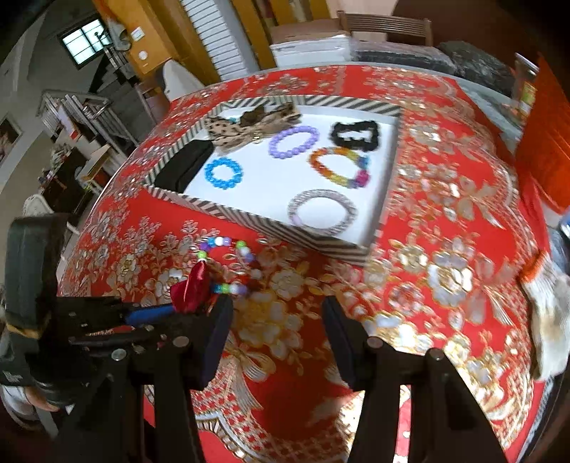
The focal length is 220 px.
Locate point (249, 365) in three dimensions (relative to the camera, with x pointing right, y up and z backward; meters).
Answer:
(-0.021, -0.100, -0.159)

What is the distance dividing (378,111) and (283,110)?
0.449ft

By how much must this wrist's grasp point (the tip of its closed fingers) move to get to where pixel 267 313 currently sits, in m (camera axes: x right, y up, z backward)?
(-0.007, -0.022, -0.049)

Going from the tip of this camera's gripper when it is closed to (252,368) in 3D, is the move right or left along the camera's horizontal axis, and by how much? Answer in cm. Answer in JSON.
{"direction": "left", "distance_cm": 2.0}

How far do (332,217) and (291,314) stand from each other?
0.097 m

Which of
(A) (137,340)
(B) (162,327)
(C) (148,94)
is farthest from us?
(C) (148,94)

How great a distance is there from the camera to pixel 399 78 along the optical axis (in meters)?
0.326

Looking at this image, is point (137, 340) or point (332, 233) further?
point (332, 233)

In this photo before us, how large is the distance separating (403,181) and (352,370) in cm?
20.8

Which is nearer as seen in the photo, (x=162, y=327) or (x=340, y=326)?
(x=340, y=326)

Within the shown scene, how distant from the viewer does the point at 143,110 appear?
2105 mm

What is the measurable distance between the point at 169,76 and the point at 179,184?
1123 millimetres

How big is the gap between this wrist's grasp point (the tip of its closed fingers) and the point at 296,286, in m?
0.056

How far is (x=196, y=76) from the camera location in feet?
3.095

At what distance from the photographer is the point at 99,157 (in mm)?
1822

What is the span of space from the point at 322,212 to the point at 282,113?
175mm

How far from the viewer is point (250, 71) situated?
0.971 meters

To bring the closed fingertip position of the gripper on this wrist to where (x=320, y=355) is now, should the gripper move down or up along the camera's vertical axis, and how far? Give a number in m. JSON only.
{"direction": "down", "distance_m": 0.049}

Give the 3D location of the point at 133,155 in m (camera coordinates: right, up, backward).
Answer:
(-0.404, 0.254, -0.490)

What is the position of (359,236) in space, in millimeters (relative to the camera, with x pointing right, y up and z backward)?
(75, 6, -184)

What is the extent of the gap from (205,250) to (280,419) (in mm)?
183

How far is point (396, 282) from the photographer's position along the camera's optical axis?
157 mm

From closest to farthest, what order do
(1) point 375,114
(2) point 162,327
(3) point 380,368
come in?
1. (3) point 380,368
2. (2) point 162,327
3. (1) point 375,114

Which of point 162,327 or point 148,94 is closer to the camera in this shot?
point 162,327

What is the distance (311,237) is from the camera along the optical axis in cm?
16.7

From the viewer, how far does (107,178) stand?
8.006 feet

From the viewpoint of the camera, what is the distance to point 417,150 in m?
0.215
